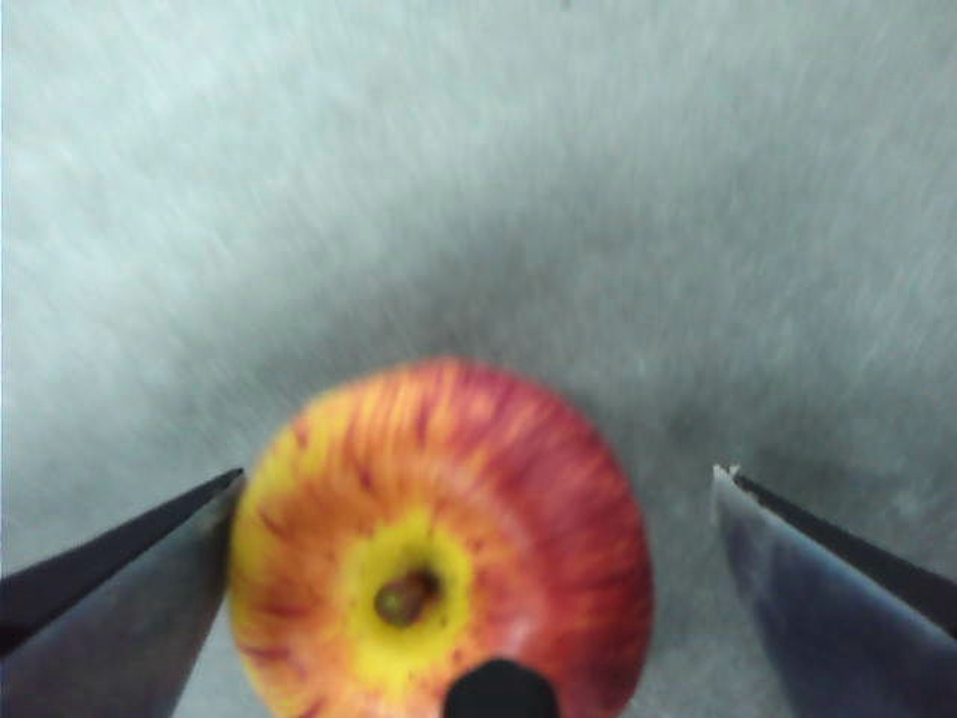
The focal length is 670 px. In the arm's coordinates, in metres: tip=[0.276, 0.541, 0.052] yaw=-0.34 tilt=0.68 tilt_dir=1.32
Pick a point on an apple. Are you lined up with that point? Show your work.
Apple: at (449, 554)
Where the gripper would land if lowered straight down: (489, 487)
Error right in the picture ≈ -0.004 m
Error up in the picture ≈ -0.014 m
Picture right, in the arm's axes = (cos(yaw), sin(yaw)) = (cos(-0.34), sin(-0.34)) = (0.943, -0.333)
Picture up, in the arm's axes = (-sin(yaw), cos(yaw)) = (0.333, 0.943)
Move = error right × picture right + error up × picture up = -0.004 × (0.943, -0.333) + (-0.014) × (0.333, 0.943) = (-0.008, -0.012) m
New position = tip + move = (0.276, 0.541) + (-0.008, -0.012) = (0.268, 0.529) m
Distance to move = √((-0.008)² + (-0.012)²) = 0.014 m
Lined up (within 0.02 m)? 0.014 < 0.02, so yes
